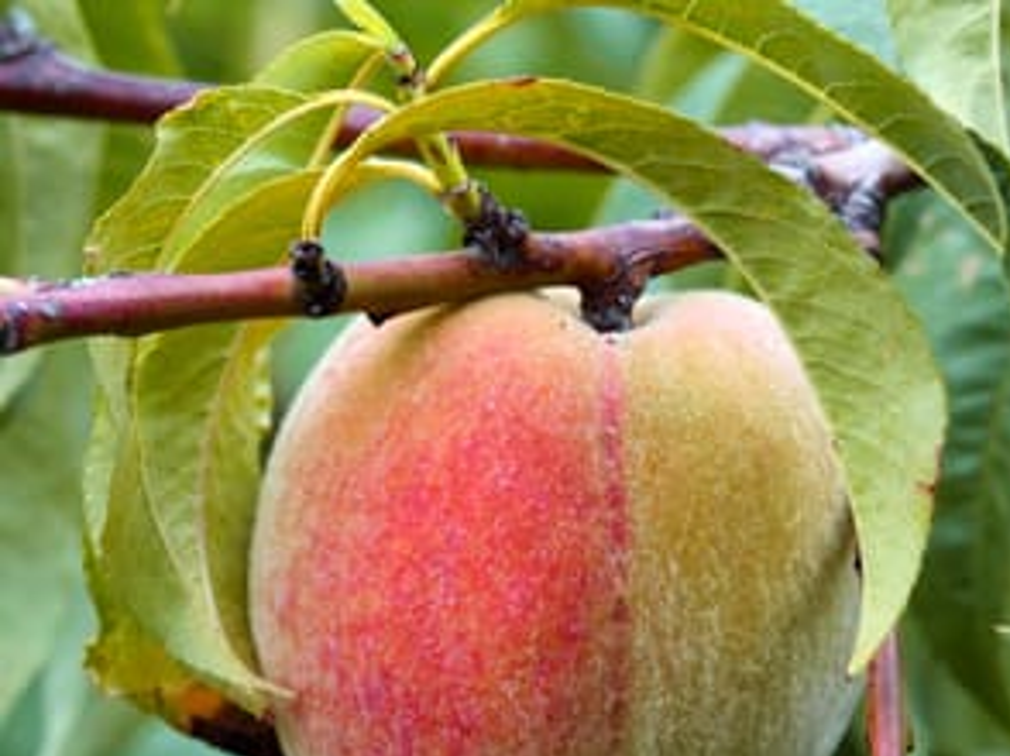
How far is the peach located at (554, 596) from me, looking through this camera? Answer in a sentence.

The peach located at (554, 596) sits 48.9 centimetres from the camera.

